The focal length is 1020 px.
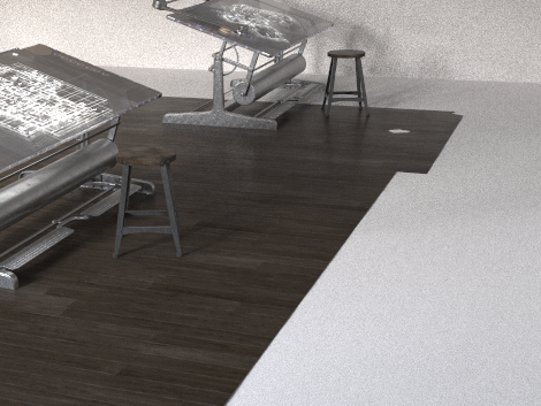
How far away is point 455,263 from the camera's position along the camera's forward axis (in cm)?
528

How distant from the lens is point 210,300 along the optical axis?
476 cm

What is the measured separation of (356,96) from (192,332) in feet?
18.1

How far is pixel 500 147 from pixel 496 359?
364 centimetres

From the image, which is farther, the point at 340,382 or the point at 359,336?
the point at 359,336

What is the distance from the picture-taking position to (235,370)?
4.06m

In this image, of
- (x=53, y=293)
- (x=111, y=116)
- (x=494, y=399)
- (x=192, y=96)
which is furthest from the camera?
(x=192, y=96)

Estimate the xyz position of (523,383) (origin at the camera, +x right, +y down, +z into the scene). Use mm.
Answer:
(952, 688, 4023)

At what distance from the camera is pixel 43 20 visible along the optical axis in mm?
11468

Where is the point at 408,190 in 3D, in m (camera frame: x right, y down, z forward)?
(0.86, -0.08, 6.56)

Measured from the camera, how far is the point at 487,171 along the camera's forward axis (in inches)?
275

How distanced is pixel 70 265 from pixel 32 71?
1.43 metres

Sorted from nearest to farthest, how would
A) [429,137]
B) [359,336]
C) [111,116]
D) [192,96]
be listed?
[359,336], [111,116], [429,137], [192,96]

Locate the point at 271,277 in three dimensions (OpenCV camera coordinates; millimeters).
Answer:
(0, 369, 5061)

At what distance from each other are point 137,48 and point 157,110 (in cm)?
249

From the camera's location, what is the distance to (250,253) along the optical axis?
5.39 metres

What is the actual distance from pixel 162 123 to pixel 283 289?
383 centimetres

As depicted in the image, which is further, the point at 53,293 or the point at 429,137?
the point at 429,137

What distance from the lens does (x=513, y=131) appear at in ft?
26.7

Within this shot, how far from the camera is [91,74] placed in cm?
632

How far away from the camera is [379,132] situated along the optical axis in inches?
319

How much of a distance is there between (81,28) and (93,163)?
5.71 m

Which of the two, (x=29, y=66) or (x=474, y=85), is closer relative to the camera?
(x=29, y=66)
